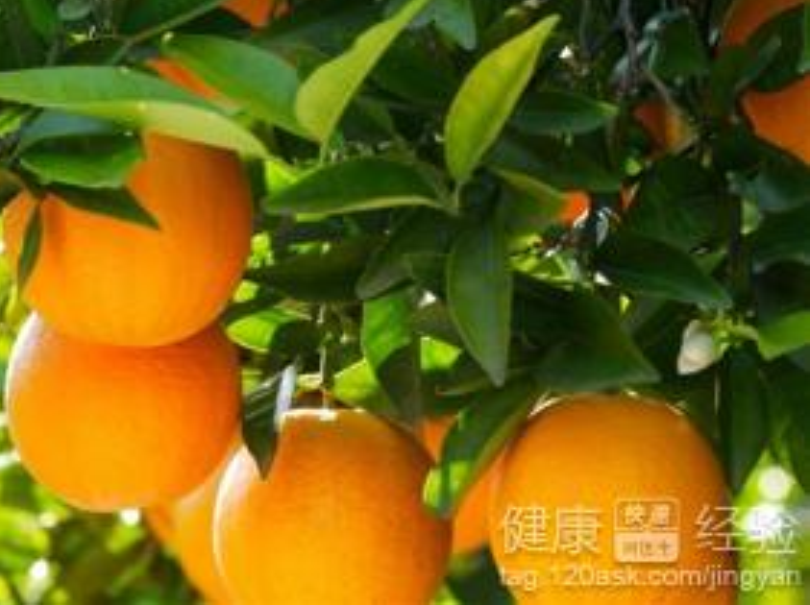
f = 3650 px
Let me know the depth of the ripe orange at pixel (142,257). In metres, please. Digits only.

1.127

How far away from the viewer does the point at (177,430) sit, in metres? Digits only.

1.198

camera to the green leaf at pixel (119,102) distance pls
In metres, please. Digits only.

1.036

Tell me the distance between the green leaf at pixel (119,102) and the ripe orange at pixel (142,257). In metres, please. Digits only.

0.102

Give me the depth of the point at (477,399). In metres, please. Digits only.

1.170

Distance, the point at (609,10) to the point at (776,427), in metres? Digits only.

0.154

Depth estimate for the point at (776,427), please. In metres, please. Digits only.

1.178

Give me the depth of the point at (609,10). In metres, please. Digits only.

1.229

